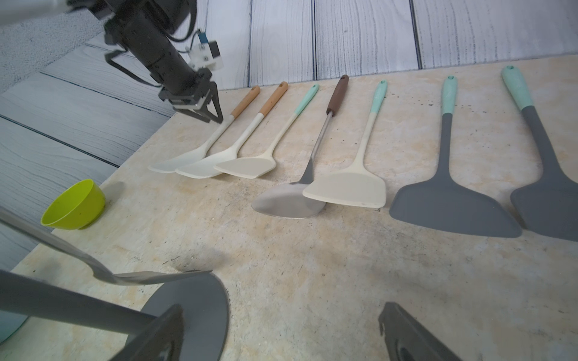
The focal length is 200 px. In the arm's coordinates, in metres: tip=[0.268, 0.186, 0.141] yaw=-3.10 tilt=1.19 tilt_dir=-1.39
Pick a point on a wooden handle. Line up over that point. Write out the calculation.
Wooden handle: at (219, 134)
Going straight down, the gripper lands at: (329, 342)
Offset right in the picture ~ -0.208 m
Offset up in the picture ~ 0.379 m
Picture right, in the arm's axes = (cos(yaw), sin(yaw)) = (cos(-3.10), sin(-3.10)) = (-0.999, -0.042)
Picture up, in the arm's axes = (-sin(yaw), cos(yaw)) = (0.042, -0.999)
Move = offset right * picture right + offset up * picture up = -0.208 * (-0.999, -0.042) + 0.379 * (0.042, -0.999) = (0.224, -0.370) m
Goal = tip + move = (0.268, 0.186) + (0.224, -0.370) = (0.492, -0.184) m
Length of the move = sqrt(0.224**2 + (-0.370)**2) = 0.433 m
Lined up before the move (within 0.02 m)? 0.433 >= 0.02, so no
